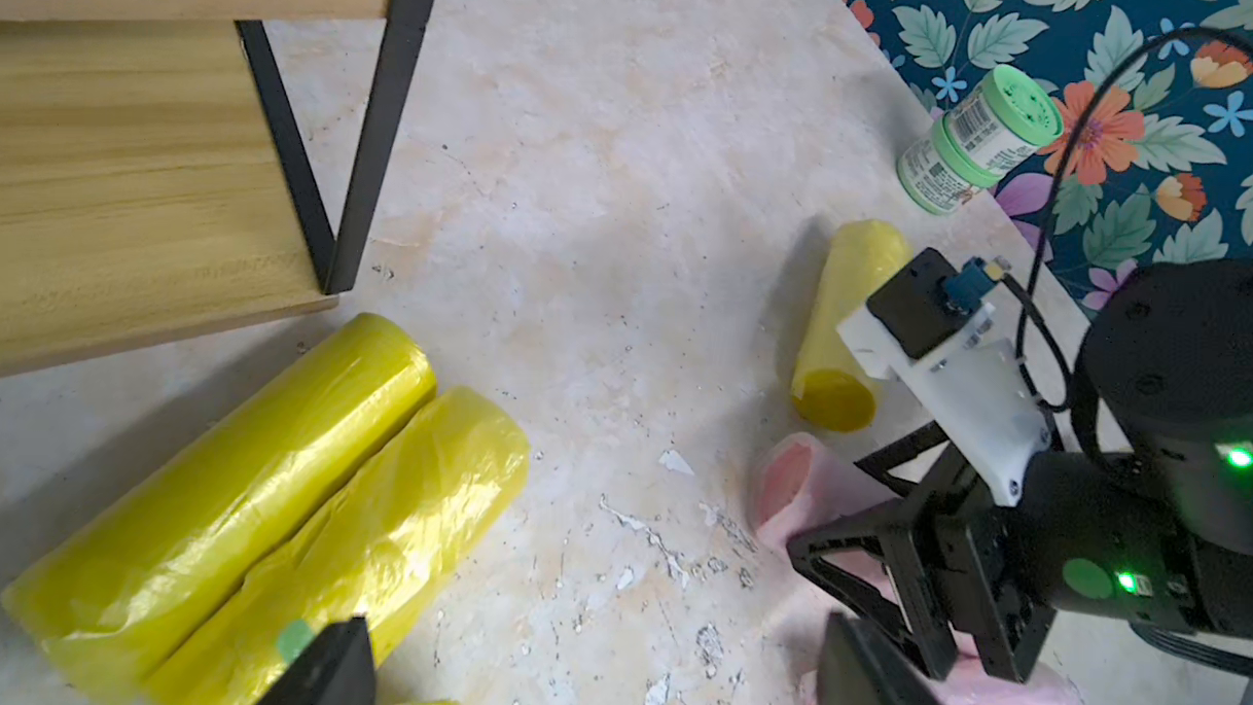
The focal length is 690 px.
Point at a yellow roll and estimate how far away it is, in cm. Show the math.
Pixel: (138, 577)
Opposite edges: (185, 448), (273, 548)
Size in pixels = √((273 - 185)² + (548 - 448)²) = 133 px
True size ≈ 4.4 cm
Depth = focal length × true size / size in pixels = 690 × 4.4 / 133 = 22.8 cm
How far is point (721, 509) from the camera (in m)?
0.36
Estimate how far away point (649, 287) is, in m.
0.42
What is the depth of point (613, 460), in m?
0.35
